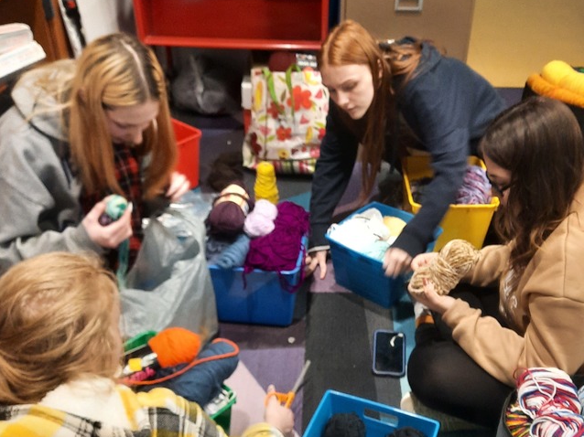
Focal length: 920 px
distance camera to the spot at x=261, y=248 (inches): 95.3
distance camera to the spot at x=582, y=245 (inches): 72.9
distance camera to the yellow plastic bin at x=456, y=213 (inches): 100.9
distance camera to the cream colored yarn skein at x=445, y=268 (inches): 88.6
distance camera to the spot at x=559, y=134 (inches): 73.3
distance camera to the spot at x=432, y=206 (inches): 96.1
